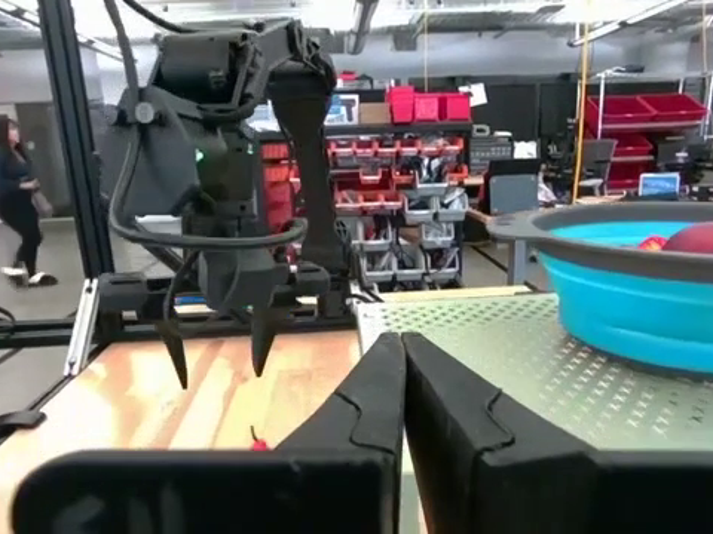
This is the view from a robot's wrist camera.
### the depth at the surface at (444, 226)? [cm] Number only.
246.2

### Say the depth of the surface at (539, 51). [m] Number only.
4.944

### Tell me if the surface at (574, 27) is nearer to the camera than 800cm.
Yes.

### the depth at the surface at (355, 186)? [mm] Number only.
2456

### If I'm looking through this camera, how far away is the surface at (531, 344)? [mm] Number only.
327

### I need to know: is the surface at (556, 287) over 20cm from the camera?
Yes.

